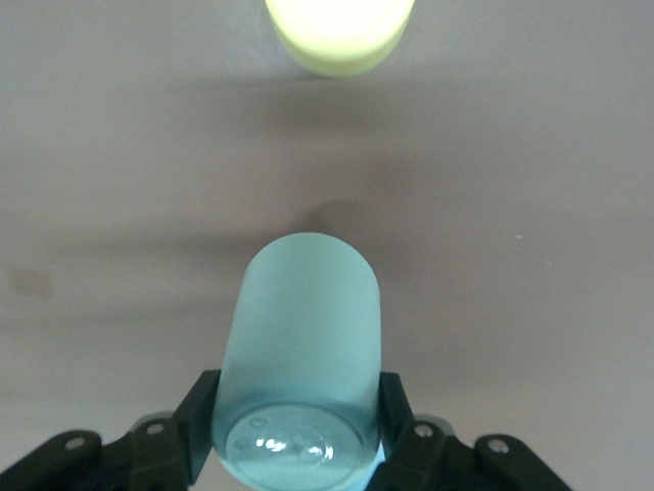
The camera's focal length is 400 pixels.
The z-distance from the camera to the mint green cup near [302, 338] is 13.2 cm.
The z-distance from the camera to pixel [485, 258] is 27.1 cm.
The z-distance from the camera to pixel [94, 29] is 21.3 cm.
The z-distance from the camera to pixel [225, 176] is 24.8 cm.
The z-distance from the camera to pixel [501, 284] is 27.9 cm.
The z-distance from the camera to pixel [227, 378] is 13.1 cm.
